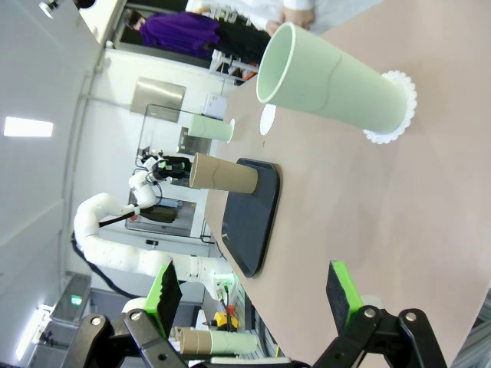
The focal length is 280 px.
> How wide is the tan cup at pixel (x=212, y=172), for grasping purposes, in metres? Just the number.
0.070
> From the camera, how far is the tan cup at pixel (x=212, y=172), in metres? Just the number.
0.639
> If you measured the tan cup at pixel (x=212, y=172) with a tape, what would you get along its longest side, in metres? Just the number.
0.161
